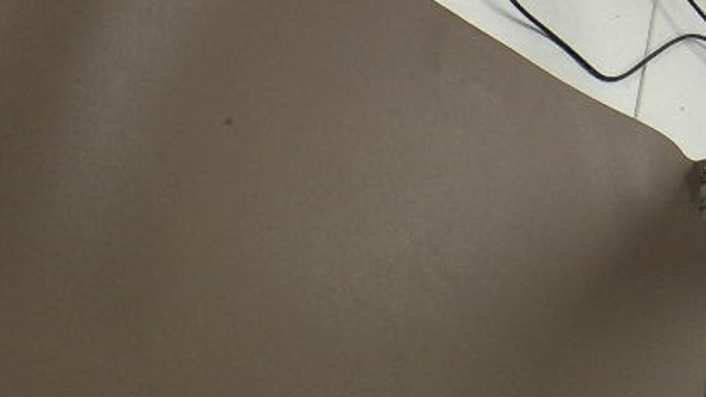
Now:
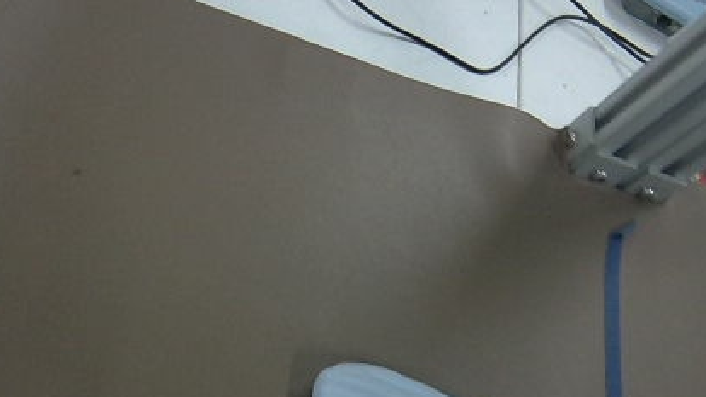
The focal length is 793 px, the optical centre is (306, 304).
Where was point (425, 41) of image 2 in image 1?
[555, 35]
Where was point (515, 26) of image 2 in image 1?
[645, 36]
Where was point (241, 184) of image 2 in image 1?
[382, 163]
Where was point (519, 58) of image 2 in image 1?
[643, 71]
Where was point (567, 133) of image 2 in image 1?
[703, 167]
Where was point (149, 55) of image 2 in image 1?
[311, 9]
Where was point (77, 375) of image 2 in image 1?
[200, 333]
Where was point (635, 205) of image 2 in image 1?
out of view
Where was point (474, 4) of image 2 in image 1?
[609, 5]
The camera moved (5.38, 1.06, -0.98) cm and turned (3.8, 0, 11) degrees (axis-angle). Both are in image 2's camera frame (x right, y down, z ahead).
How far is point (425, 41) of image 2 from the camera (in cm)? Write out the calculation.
Same point in image 1: (555, 35)
Lens distortion: small
With the camera's turn undone = (555, 35) rotated by (-3.8, 0, -11) degrees = (500, 51)
Shift in x = 500 - 425 = 75 px
Pixels from centre = 500 - 306 = 194 px
Depth = (focal length · move right - pixels from centre · move ahead) / shift = (793 · 5.38 - 194 · (-0.98)) / 75 = (4266.34 - (-190.12)) / 75 = 4456.46 / 75 = 59.4 cm
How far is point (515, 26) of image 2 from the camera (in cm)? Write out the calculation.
Same point in image 1: (645, 36)
Lens distortion: small
With the camera's turn undone = (645, 36) rotated by (-3.8, 0, -11) degrees = (586, 35)
Shift in x = 586 - 515 = 71 px
Pixels from centre = 586 - 306 = 280 px
Depth = (focal length · move right - pixels from centre · move ahead) / shift = (793 · 5.38 - 280 · (-0.98)) / 71 = (4266.34 - (-274.4)) / 71 = 4540.74 / 71 = 64.0 cm
